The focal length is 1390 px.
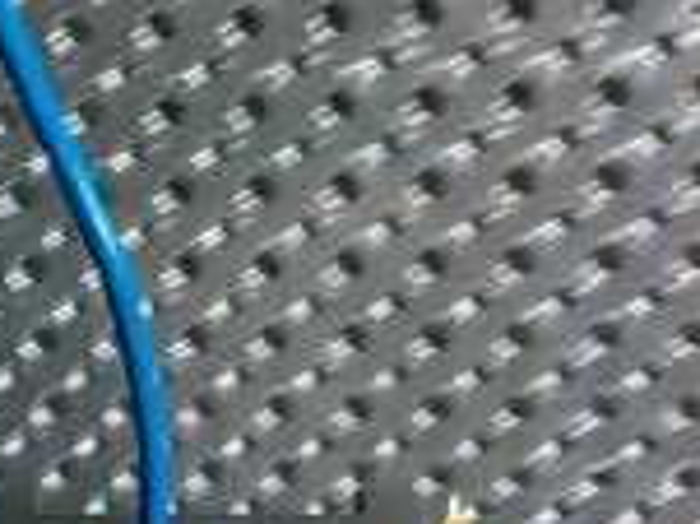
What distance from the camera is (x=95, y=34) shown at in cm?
32.0

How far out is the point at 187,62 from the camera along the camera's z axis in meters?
0.322

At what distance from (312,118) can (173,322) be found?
0.208 feet

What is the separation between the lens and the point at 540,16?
31.6 centimetres

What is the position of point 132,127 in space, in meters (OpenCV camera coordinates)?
(-0.051, -0.032, 0.329)

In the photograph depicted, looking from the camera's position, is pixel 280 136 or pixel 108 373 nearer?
pixel 280 136

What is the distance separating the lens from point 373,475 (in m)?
0.367

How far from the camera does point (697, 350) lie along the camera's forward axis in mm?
347

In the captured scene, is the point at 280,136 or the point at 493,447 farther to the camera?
the point at 493,447

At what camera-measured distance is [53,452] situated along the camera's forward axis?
1.197 ft

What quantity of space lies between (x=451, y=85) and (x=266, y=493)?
0.119m

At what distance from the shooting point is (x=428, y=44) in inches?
12.55

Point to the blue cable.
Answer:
[85, 210]

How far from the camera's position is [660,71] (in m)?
0.320

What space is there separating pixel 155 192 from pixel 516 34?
90 mm

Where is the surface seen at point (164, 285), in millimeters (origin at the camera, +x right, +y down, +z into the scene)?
(-46, 6, 345)

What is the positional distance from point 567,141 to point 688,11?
0.121 ft
